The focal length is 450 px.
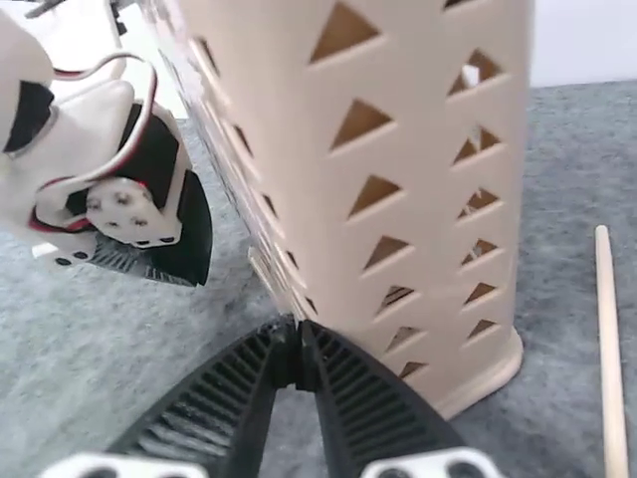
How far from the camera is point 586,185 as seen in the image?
219mm

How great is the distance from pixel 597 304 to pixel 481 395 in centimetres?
6.0

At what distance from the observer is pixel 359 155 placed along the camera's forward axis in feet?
0.30

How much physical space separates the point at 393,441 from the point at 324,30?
0.238 ft

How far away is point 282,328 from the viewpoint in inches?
4.71

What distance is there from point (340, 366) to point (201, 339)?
0.404 feet

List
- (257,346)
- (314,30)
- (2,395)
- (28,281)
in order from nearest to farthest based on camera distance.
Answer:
(314,30) < (257,346) < (2,395) < (28,281)

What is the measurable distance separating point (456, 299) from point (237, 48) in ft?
0.29

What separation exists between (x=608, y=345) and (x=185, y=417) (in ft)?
0.46

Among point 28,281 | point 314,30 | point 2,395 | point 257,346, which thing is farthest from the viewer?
point 28,281

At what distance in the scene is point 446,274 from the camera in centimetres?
12.1

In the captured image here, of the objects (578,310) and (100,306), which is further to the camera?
(100,306)

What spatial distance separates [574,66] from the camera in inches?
11.49

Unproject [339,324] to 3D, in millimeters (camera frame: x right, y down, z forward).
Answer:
(3, 22, 115)

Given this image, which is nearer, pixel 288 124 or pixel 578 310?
pixel 288 124

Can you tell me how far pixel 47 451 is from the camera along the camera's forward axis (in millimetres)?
183

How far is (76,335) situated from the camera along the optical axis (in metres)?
0.23

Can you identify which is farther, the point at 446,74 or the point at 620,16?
the point at 620,16

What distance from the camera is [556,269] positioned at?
186 millimetres

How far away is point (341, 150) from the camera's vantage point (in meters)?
0.09

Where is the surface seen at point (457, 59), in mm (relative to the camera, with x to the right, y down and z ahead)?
(24, -34, 85)

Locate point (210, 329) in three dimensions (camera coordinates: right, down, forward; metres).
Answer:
(-0.056, 0.042, 0.211)
